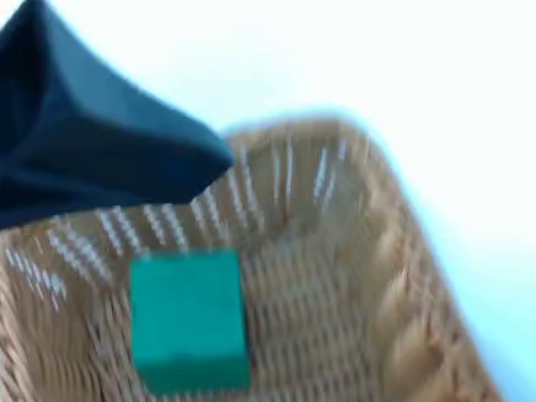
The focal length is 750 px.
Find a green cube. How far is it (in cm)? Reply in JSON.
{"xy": [188, 347], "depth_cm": 32.4}
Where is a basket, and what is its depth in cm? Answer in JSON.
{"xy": [360, 341], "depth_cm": 37.9}
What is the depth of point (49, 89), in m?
0.135
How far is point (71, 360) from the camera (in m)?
0.361
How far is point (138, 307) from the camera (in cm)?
33.0
